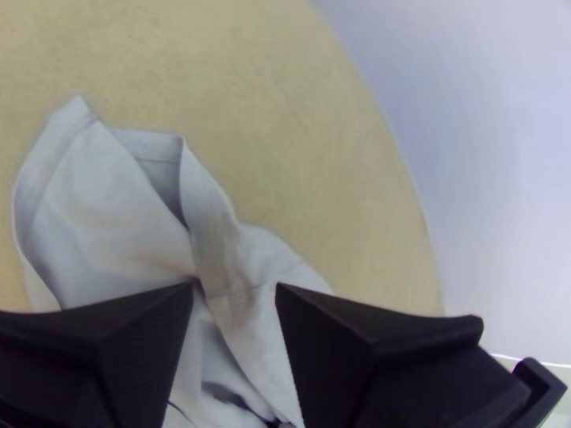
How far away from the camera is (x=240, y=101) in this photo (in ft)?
0.621

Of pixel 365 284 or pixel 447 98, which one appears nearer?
pixel 365 284

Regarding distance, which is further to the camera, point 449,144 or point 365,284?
point 449,144

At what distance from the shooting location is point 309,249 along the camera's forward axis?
0.771ft

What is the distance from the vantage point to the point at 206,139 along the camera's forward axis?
171mm

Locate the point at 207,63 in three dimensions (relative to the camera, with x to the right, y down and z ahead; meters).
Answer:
(-0.052, -0.110, 0.171)

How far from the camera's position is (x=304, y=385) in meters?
0.079

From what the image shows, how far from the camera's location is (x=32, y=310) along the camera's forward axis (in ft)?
0.314

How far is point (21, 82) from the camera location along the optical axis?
8.8 cm

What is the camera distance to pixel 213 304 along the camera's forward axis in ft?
0.551

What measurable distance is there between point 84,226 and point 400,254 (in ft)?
1.200

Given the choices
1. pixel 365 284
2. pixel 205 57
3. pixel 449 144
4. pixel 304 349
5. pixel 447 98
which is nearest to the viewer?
pixel 304 349

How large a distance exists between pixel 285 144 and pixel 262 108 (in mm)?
35

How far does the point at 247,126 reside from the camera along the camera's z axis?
0.632ft

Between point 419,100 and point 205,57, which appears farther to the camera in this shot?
point 419,100

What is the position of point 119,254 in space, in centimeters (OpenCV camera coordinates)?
(-9.0, 2.3, 12.8)

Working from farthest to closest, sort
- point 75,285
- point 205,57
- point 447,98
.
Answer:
1. point 447,98
2. point 205,57
3. point 75,285

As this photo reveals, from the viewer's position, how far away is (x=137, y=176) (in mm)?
137

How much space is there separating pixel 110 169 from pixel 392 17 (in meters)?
0.413

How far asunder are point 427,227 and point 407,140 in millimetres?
159

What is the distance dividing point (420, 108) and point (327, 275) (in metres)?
0.335

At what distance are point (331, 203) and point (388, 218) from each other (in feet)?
0.397

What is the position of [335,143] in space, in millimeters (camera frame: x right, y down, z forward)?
(50, -68, 260)
